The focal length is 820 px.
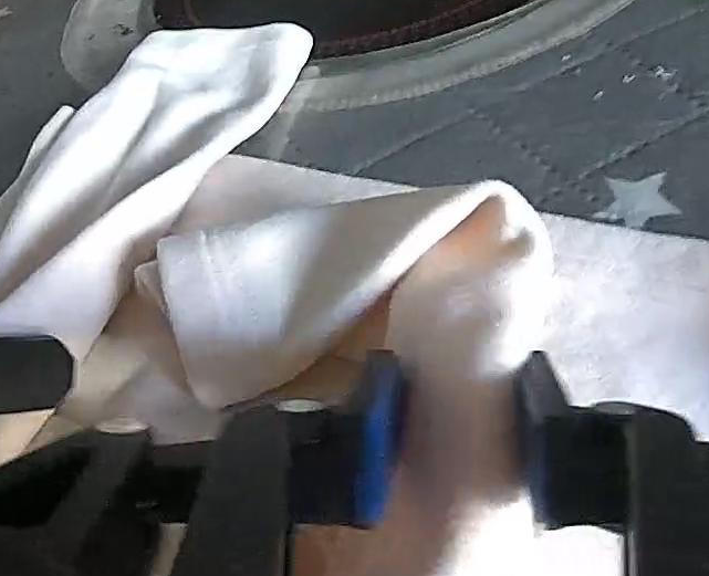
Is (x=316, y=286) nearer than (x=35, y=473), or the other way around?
(x=35, y=473)

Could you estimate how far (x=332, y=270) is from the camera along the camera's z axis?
0.631 ft

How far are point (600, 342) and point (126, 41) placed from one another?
0.283 m

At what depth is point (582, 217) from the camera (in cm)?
22.5

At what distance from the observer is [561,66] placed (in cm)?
27.8

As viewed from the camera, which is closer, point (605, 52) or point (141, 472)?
point (141, 472)

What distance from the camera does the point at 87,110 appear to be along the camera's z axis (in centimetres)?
28.6

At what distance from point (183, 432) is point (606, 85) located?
0.177 metres

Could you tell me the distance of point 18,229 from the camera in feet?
0.802

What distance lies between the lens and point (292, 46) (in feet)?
1.015

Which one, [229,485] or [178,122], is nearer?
[229,485]

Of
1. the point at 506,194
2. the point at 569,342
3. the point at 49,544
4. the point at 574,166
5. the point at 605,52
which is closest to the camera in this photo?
the point at 49,544

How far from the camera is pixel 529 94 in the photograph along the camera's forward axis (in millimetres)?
271

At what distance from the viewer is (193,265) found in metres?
0.203

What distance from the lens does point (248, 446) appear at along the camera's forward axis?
0.089 metres

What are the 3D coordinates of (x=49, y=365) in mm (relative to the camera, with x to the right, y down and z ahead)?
(-76, 21, 196)

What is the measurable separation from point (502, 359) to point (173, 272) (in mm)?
95

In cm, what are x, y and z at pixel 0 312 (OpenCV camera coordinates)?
(-9.5, 0.9, 20.6)

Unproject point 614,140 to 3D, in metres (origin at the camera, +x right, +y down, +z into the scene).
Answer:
(0.081, -0.045, 0.244)

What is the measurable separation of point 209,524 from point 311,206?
160 millimetres

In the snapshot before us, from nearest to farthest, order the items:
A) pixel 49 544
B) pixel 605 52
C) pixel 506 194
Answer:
1. pixel 49 544
2. pixel 506 194
3. pixel 605 52

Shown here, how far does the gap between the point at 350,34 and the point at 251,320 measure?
0.175 m

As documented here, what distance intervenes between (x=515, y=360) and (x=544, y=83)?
16.1cm
